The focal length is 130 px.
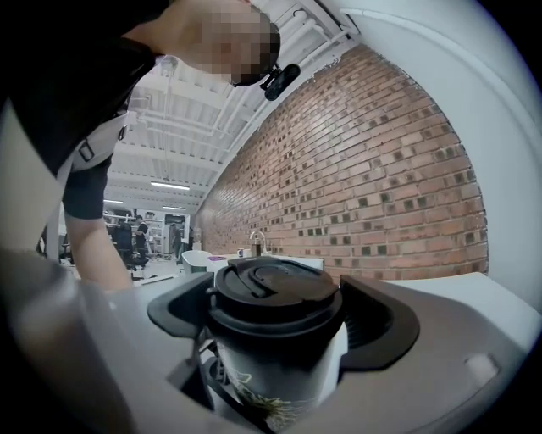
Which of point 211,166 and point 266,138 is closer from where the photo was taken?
point 266,138

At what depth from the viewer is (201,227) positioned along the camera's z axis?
4424mm

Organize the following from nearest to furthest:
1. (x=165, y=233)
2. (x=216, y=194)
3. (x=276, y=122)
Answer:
(x=276, y=122) → (x=216, y=194) → (x=165, y=233)

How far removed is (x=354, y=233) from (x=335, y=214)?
0.148 metres

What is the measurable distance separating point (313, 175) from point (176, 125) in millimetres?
2098

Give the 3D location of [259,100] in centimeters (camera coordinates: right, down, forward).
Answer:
(-23.4, -166.3, 151.8)

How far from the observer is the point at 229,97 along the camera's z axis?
1206 mm

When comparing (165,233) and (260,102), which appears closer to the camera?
(260,102)

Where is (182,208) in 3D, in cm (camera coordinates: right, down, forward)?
(-379.4, -22.7, 457.2)

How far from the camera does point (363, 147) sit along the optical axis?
0.563 m

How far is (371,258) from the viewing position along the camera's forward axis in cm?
50.7

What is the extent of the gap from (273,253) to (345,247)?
599 millimetres

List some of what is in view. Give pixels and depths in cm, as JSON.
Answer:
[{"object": "brick wall", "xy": [381, 170], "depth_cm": 49.8}]

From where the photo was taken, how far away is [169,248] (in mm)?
4274

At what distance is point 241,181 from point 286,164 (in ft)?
2.946

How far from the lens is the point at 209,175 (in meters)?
3.490

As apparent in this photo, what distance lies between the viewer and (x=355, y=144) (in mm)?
601

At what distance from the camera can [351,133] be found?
61.7cm
